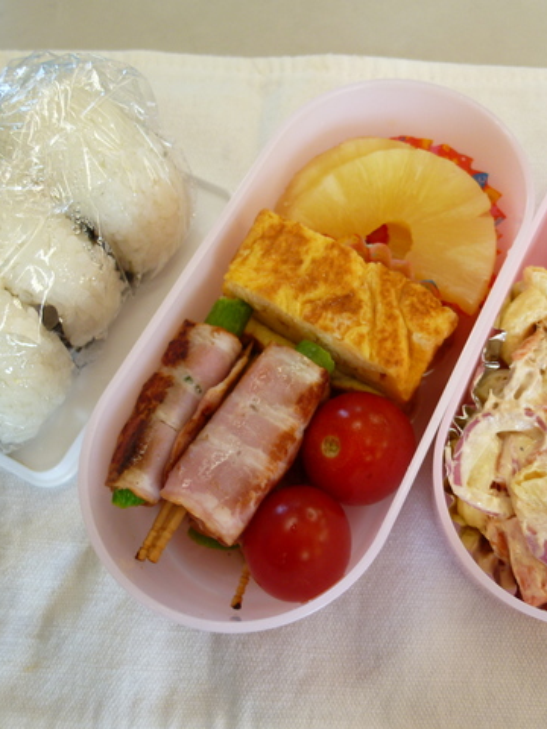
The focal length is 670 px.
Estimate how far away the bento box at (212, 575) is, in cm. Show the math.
Edges: (443, 88), (173, 621)
Physical size ~ 18.6 cm
Apparent size = sqrt((443 - 173)**2 + (621 - 88)**2) = 597 px
Distance = focal length * physical size / apparent size = 670 * 18.6 / 597 = 20.9 cm
